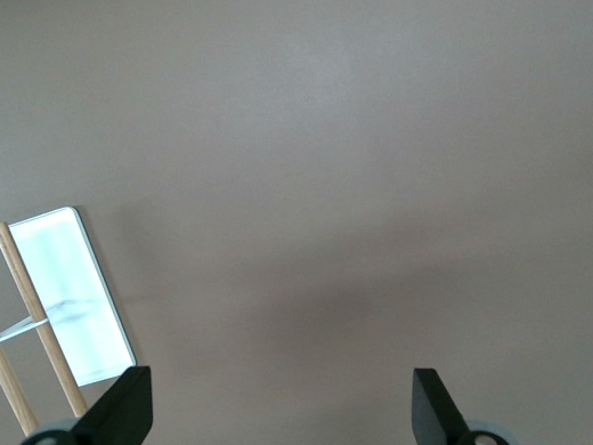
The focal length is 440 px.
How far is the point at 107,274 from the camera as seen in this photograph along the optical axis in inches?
23.68

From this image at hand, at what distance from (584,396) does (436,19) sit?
514mm

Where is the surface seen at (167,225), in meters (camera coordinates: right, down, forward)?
(-0.168, 0.003, 0.581)

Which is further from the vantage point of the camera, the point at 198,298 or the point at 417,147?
the point at 198,298

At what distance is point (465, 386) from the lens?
22.79 inches

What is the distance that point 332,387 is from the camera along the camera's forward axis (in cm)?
59.8

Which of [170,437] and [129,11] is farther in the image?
[170,437]

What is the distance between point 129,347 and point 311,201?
12.66 inches

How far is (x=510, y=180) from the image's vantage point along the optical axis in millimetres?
526

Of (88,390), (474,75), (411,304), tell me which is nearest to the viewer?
(474,75)

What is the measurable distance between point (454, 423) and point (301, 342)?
48.9cm

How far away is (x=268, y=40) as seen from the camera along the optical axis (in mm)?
525

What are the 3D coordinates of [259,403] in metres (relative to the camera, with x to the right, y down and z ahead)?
(-0.050, 0.247, 0.613)

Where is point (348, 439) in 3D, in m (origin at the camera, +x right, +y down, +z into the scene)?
(0.071, 0.298, 0.610)

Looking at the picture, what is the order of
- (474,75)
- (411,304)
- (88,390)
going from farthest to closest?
(88,390)
(411,304)
(474,75)

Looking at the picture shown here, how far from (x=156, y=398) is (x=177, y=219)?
0.258 metres

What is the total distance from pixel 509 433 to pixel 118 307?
547 mm

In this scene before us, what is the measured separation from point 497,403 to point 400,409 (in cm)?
12.7

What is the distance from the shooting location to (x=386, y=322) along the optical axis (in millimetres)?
574

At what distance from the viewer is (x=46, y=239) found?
597 mm

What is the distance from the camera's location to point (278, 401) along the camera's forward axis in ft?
2.001

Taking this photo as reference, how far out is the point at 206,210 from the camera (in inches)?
22.49
